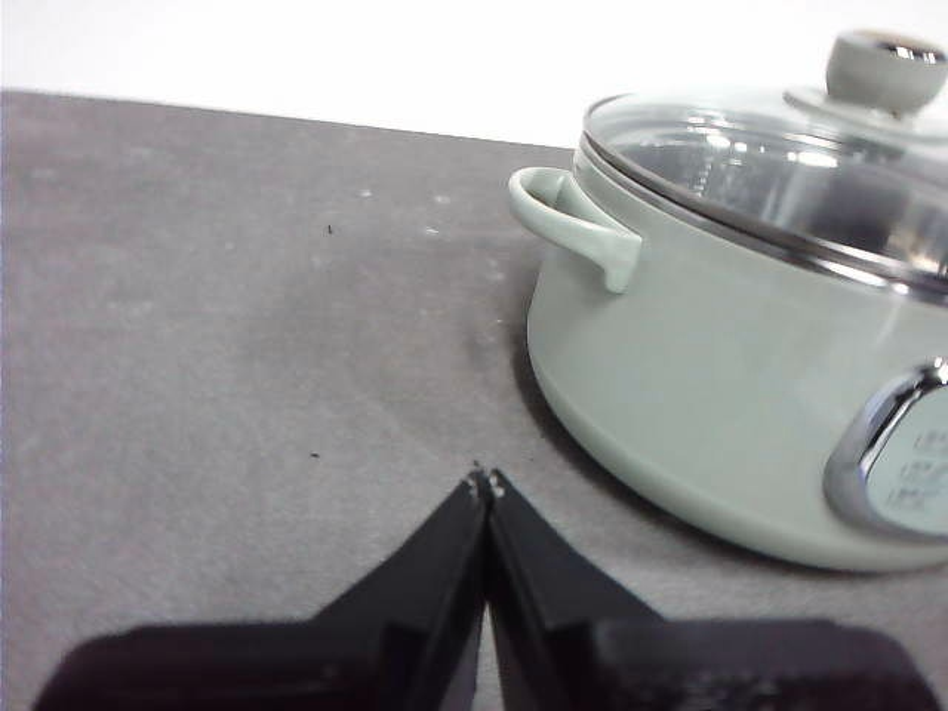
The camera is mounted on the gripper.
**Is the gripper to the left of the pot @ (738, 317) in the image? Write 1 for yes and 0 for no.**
1

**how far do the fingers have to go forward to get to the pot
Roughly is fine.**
107 millimeters

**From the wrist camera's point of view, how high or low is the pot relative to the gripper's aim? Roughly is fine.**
3 millimeters up

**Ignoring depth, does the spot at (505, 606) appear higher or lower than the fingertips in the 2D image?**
lower

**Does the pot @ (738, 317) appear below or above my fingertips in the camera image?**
above

